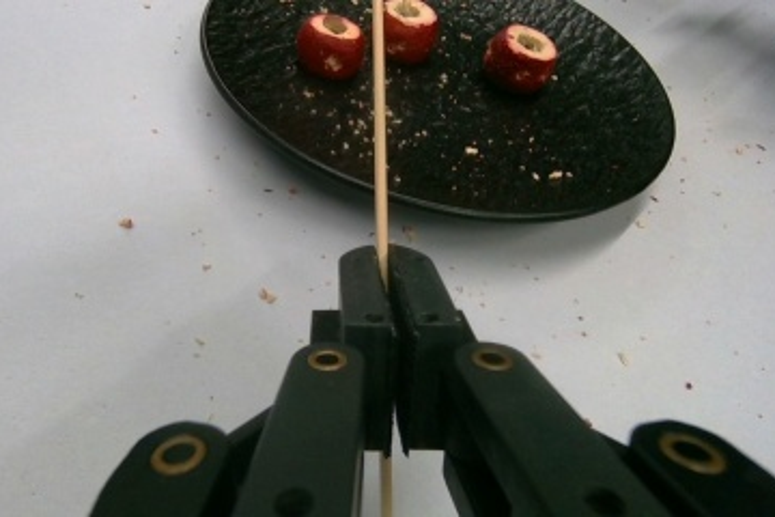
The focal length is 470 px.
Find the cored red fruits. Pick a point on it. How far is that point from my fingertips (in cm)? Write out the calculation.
Where the fingertips would meet: at (371, 289), depth ~ 11.4 cm
Cored red fruits: at (519, 52), depth ~ 20.3 cm
Ahead = object depth - fingertip depth = 20.3 - 11.4 = 8.9 cm
Right of the fingertips ~ 7.2 cm
Down from the fingertips ~ -9.8 cm
Total distance = sqrt(ahead**2 + right**2 + down**2) = sqrt(8.9**2 + 7.2**2 + (-9.8)**2) = 15.1 cm
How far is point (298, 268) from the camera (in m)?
0.155
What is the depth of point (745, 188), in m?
0.214
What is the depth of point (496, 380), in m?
0.066
